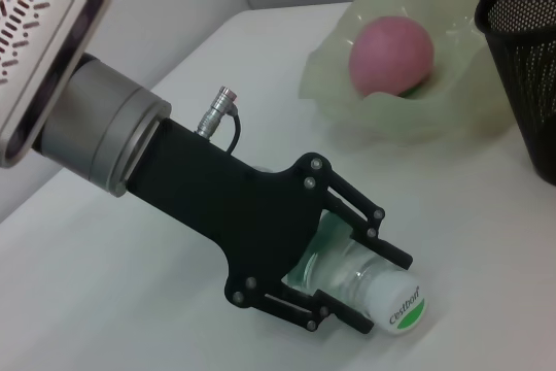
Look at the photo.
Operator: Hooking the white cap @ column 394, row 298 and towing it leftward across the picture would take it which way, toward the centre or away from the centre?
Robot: toward the centre
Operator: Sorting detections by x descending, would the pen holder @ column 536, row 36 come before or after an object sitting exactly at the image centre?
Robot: before
